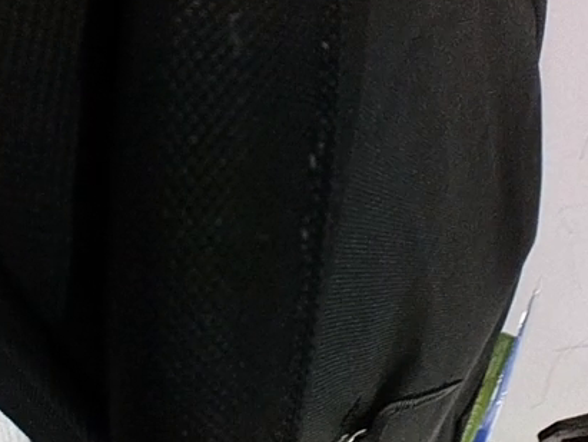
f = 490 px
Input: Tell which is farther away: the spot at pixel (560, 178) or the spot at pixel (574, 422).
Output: the spot at pixel (560, 178)
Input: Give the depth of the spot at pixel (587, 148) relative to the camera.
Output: about 693 millimetres
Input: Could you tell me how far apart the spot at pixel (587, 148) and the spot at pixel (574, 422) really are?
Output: about 625 millimetres
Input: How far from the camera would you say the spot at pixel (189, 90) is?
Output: about 58 millimetres
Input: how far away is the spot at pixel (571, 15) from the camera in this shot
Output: about 667 millimetres
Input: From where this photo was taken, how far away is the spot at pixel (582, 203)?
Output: about 710 millimetres
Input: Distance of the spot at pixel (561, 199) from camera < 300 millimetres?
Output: no
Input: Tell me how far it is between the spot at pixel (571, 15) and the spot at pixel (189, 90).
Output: about 835 millimetres
